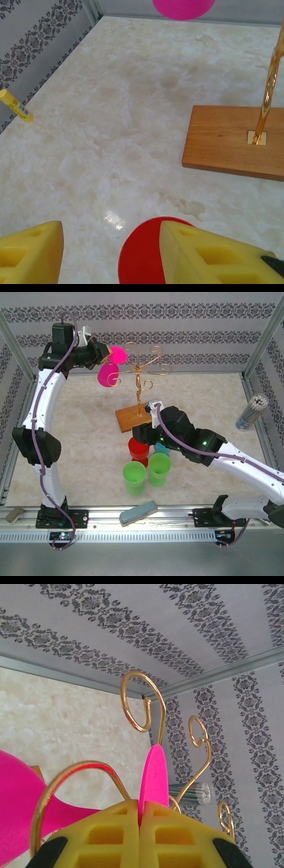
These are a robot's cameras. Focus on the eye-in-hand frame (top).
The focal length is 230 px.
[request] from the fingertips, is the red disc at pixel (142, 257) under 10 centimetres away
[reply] No
